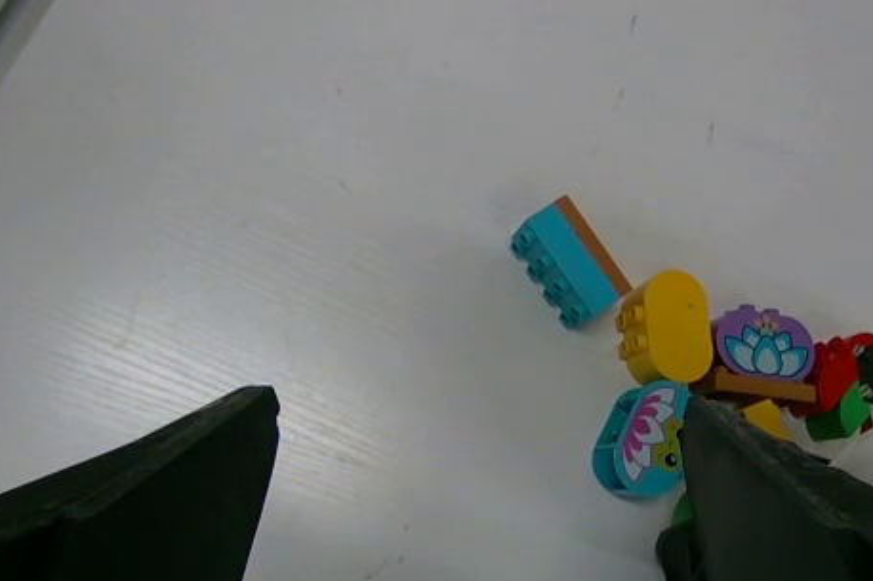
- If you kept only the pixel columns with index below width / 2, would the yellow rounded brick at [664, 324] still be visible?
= no
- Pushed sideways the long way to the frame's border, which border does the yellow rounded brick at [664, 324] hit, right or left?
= left
